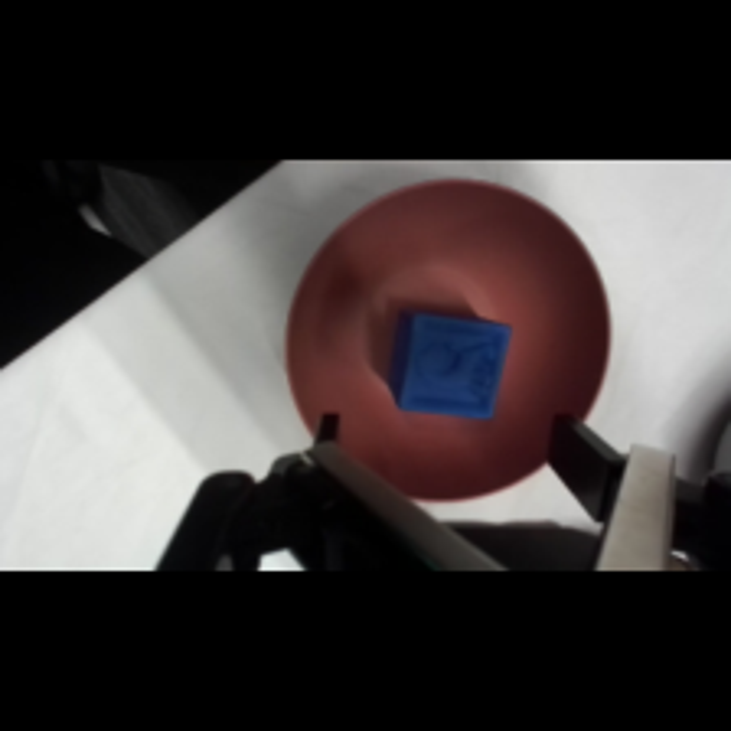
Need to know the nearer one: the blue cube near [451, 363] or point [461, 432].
the blue cube near [451, 363]
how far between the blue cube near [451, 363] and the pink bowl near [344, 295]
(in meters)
about 0.078 m
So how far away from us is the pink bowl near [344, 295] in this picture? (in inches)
about 9.5 in
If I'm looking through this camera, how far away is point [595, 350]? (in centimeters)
about 21.5 cm
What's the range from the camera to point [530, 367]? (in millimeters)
about 253 mm
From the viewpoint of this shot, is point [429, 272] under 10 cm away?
no
